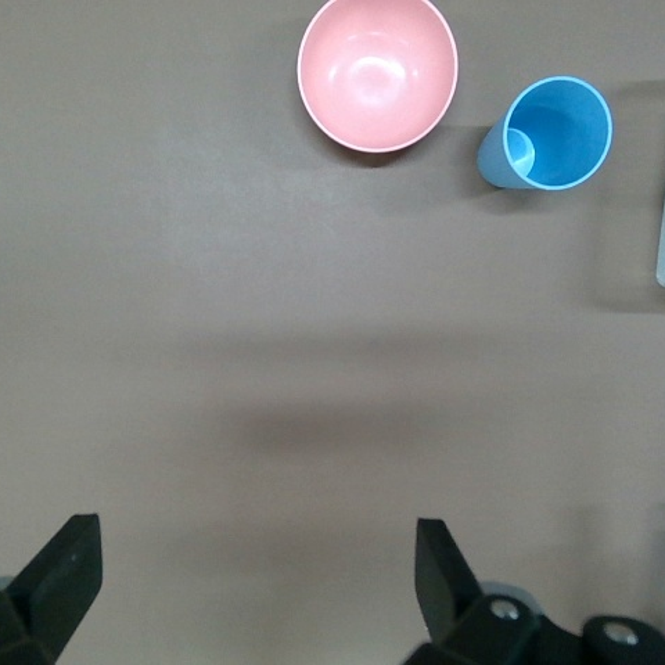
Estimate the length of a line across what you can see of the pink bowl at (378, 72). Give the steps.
Actual span ≈ 13.4 cm
Edges: (297, 76), (456, 76)
Span in pixels = 456 - 297 = 159 px
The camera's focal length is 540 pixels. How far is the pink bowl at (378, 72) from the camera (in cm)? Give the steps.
Distance from the camera = focal length · actual span / span in pixels = 540 · 13.4 / 159 = 45.5 cm
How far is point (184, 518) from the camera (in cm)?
56.3
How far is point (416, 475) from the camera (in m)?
0.552
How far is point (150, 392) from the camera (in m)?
0.543
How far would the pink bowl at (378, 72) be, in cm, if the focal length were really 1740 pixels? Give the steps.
Distance from the camera = focal length · actual span / span in pixels = 1740 · 13.4 / 159 = 146.6 cm
